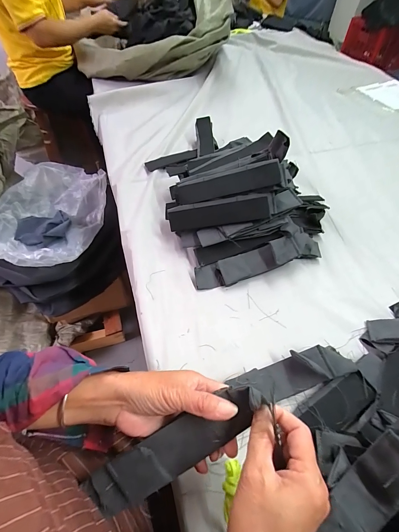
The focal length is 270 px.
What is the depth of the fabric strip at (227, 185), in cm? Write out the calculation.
Edges: (173, 195), (281, 171)
Actual size ≈ 19.8 cm
Size in pixels = √((281 - 173)² + (195 - 171)²) = 111 px
Distance from the camera = focal length × actual size / size in pixels = 270 × 19.8 / 111 = 48.2 cm
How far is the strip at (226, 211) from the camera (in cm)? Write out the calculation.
Edges: (168, 221), (273, 204)
Actual size ≈ 19.4 cm
Size in pixels = √((273 - 168)² + (221 - 204)²) = 106 px
Distance from the camera = focal length × actual size / size in pixels = 270 × 19.4 / 106 = 49.4 cm
